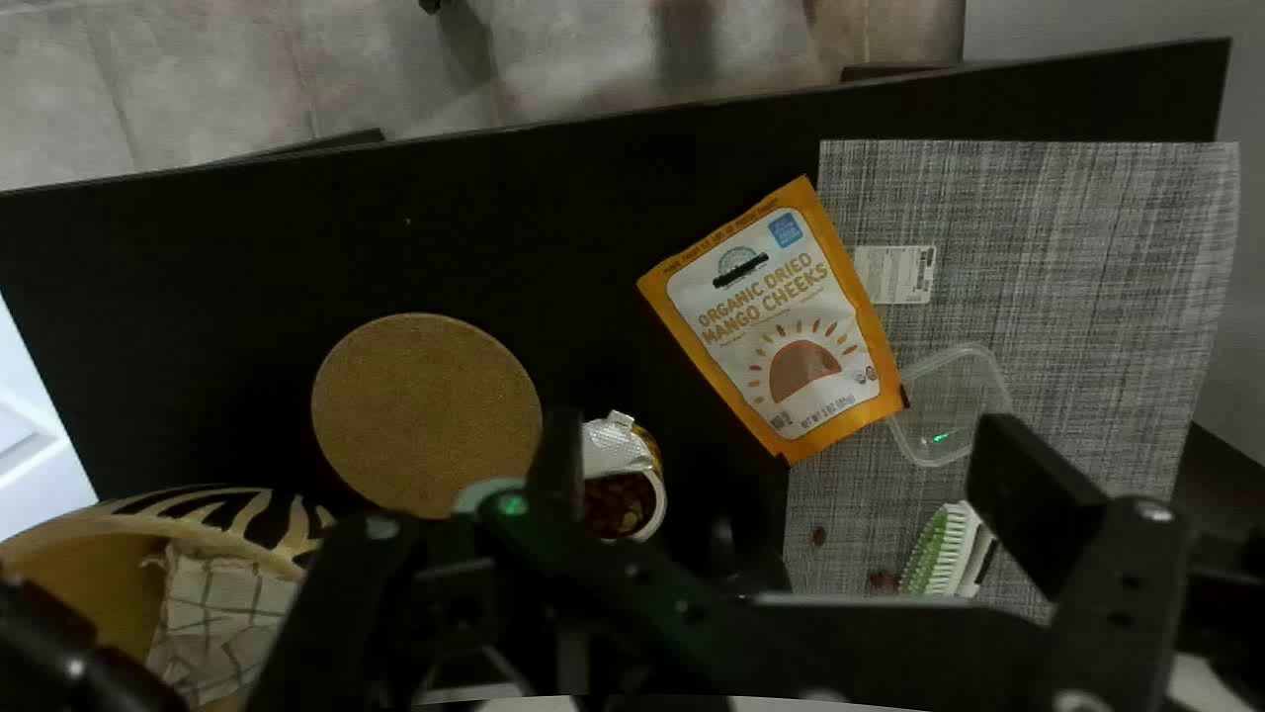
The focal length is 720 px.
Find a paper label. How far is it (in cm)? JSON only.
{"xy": [896, 276], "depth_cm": 54.7}
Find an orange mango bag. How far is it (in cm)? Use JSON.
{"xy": [781, 317], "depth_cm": 53.9}
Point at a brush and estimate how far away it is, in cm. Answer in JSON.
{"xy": [950, 549], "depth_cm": 60.3}
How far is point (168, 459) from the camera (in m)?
0.602
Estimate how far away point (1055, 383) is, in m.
0.581
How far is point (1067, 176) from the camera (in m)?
0.520
